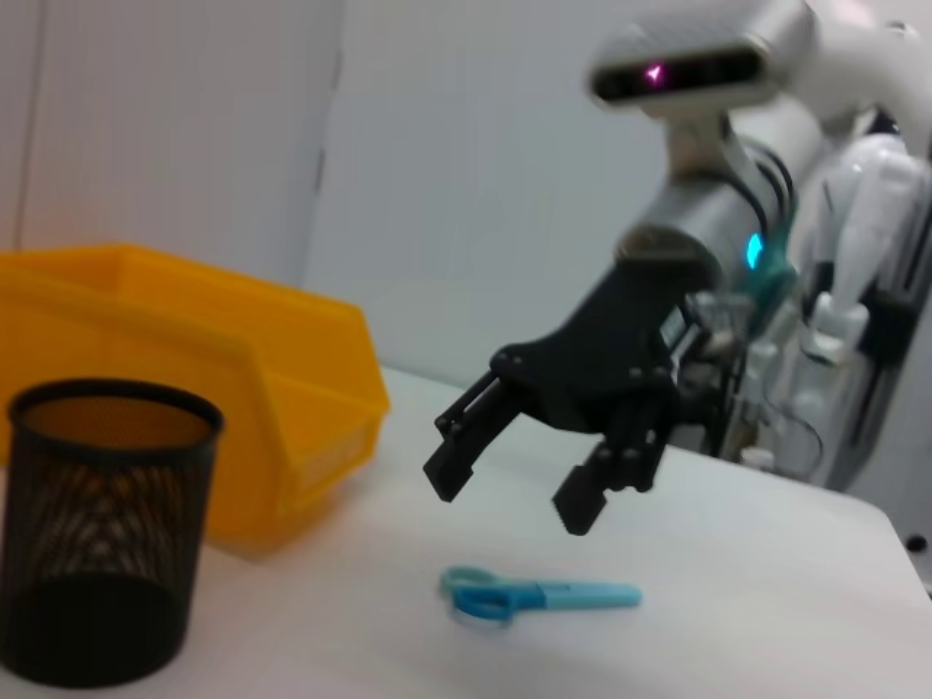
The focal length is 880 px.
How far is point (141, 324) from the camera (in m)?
0.469
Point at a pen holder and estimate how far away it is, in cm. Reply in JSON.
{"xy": [111, 459], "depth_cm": 34.1}
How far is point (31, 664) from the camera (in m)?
0.354
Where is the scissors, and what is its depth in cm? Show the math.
Pixel: (484, 596)
Edges: (442, 589), (607, 608)
Size in pixels = √((607 - 442)² + (608 - 589)²) = 166 px
Real size ≈ 9.6 cm
Distance = focal length × real size / size in pixels = 880 × 9.6 / 166 = 50.9 cm
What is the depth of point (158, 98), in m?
0.625
